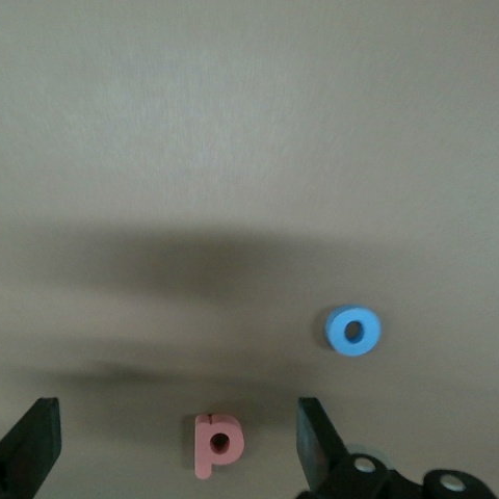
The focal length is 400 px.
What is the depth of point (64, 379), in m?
0.20
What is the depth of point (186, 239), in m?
0.19
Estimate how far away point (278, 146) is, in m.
0.19
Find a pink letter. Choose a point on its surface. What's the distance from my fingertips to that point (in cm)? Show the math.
Where the fingertips would meet: at (179, 406), depth ≈ 16.4 cm
Pink letter: at (218, 434), depth ≈ 21.0 cm
Forward = object depth - fingertip depth = 21.0 - 16.4 = 4.6 cm
Right of the fingertips ≈ 1.8 cm
Down from the fingertips ≈ 3.2 cm
Distance = √(forward² + right² + down²) = √(4.6² + 1.8² + 3.2²) = 5.9 cm
